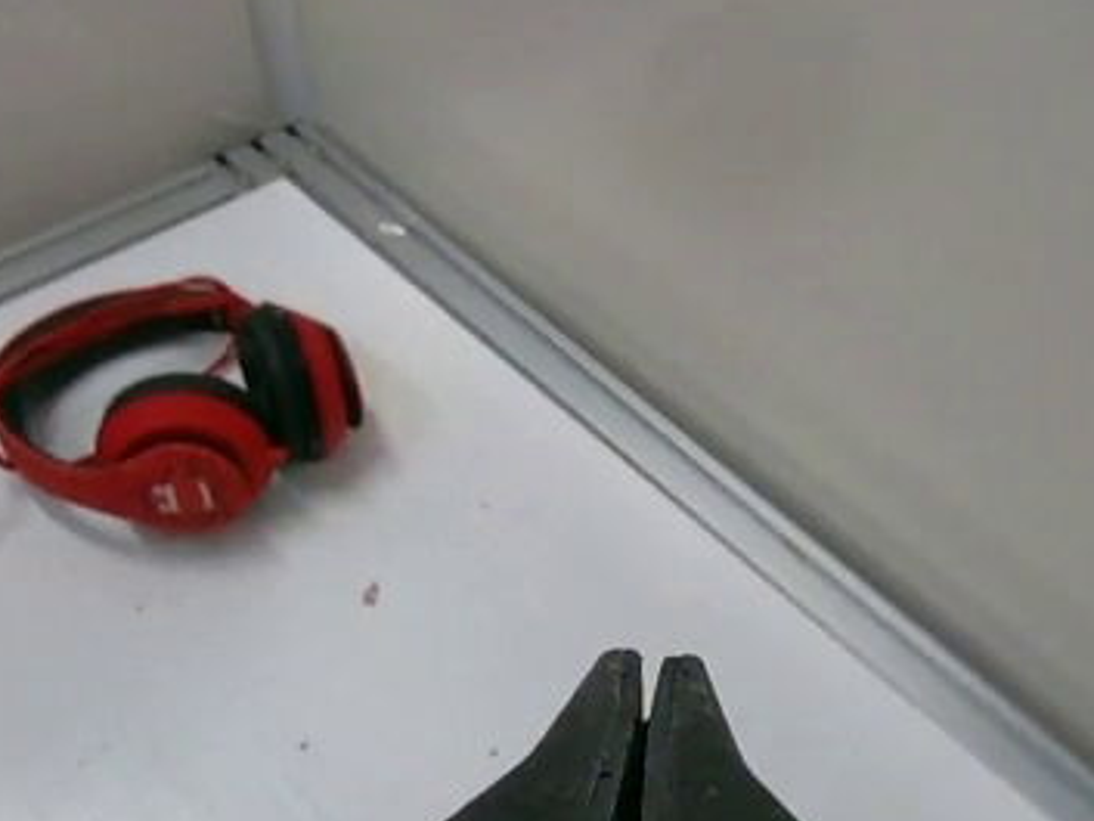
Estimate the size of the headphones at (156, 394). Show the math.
True size: about 18.4 cm
Endpoints: (7, 345), (330, 453)
Size in pixels = sqrt((330 - 7)^2 + (453 - 345)^2) = 341 px
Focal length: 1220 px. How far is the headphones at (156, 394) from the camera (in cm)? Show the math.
Depth = focal length * true size / size in pixels = 1220 * 18.4 / 341 = 65.8 cm
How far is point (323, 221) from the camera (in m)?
0.826
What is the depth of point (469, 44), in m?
0.726
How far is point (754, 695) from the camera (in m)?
0.648
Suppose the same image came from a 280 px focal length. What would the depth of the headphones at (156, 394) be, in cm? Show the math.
Depth = focal length * true size / size in pixels = 280 * 18.4 / 341 = 15.1 cm
